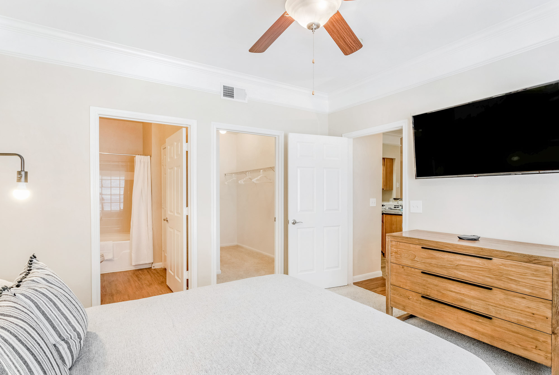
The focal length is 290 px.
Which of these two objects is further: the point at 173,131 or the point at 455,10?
the point at 173,131

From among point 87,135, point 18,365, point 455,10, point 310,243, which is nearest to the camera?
point 18,365

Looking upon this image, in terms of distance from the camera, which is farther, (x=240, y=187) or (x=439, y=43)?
(x=240, y=187)

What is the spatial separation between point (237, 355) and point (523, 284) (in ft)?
6.24

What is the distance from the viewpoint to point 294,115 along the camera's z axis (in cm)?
386

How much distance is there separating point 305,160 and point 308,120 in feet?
2.33

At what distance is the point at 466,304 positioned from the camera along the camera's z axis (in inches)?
85.4

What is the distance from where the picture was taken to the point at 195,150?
3109 mm

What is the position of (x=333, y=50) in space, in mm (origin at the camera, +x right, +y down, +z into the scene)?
(508, -1297, 2740)

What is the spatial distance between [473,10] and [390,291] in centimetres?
239

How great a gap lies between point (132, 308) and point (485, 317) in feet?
7.61

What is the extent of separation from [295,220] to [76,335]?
2628 millimetres

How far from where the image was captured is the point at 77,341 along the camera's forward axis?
3.58 ft

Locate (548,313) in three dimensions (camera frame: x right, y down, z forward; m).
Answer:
(1.64, 0.77, 1.77)

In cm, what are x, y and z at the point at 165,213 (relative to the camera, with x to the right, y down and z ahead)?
(-167, 38, 425)

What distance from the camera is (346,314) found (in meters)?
1.45

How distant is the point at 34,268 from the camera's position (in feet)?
4.26

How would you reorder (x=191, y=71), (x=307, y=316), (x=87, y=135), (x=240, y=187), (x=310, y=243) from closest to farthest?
(x=307, y=316), (x=87, y=135), (x=191, y=71), (x=310, y=243), (x=240, y=187)

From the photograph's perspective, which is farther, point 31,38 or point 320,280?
point 320,280

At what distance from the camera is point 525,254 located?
73.5 inches

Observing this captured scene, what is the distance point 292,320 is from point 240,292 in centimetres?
48

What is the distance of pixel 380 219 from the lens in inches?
169

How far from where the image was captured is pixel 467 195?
103 inches
